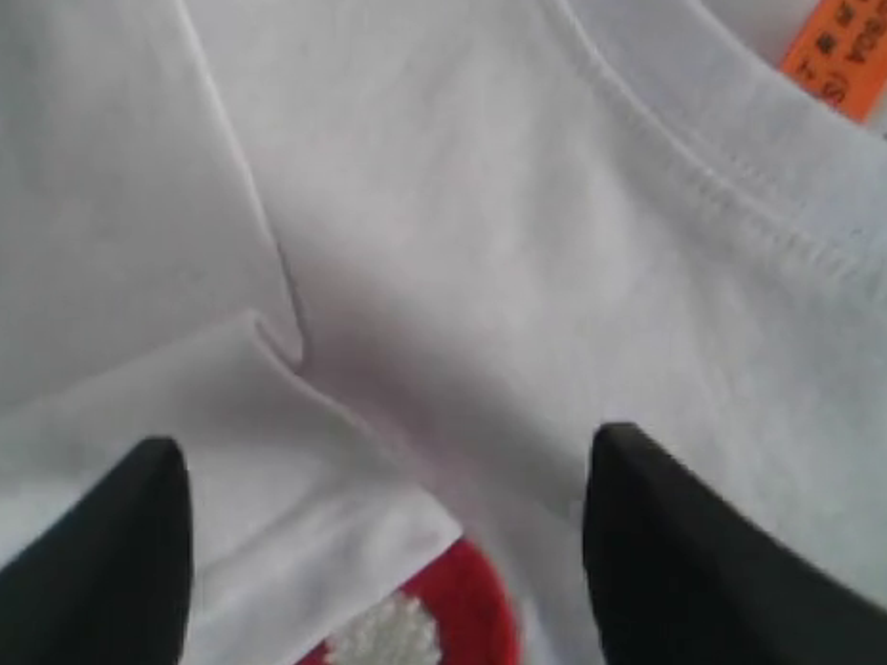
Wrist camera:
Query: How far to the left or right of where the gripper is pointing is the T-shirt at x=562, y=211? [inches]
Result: right by 1.1
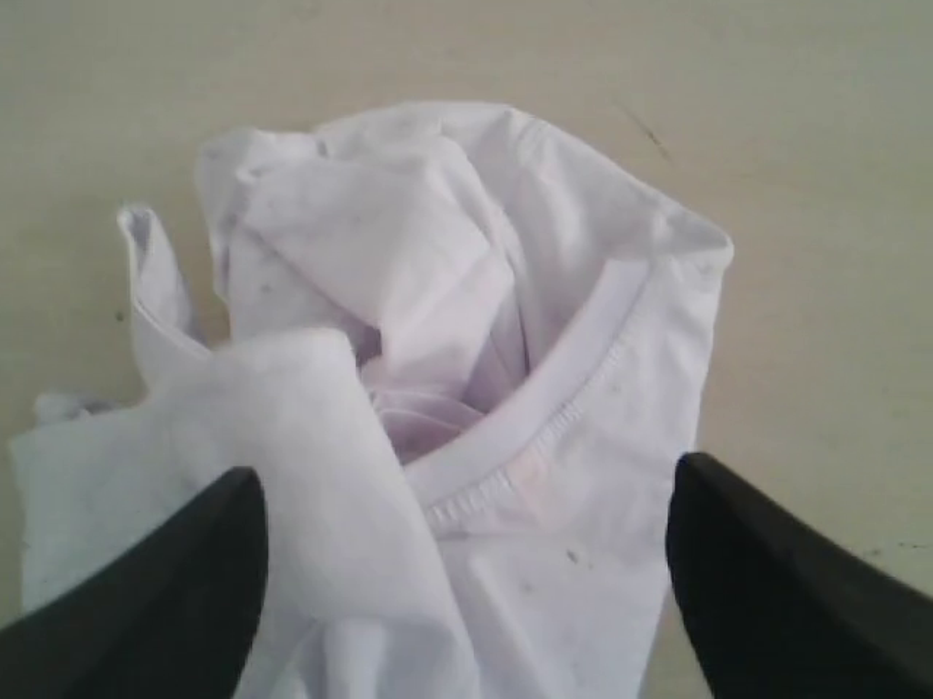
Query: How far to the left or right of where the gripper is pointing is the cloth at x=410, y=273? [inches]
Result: left by 0.7
